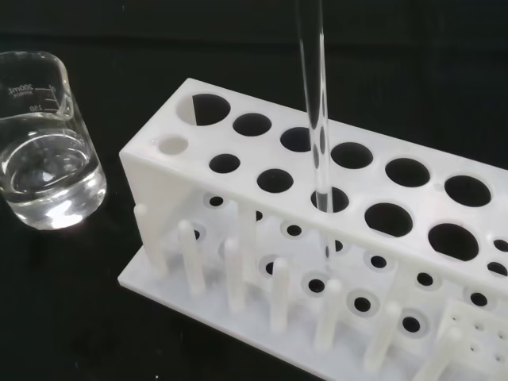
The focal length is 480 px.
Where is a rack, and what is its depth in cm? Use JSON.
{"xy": [238, 198], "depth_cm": 23.4}
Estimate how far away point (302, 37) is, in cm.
45.9
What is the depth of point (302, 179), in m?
0.235
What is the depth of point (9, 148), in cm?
27.5
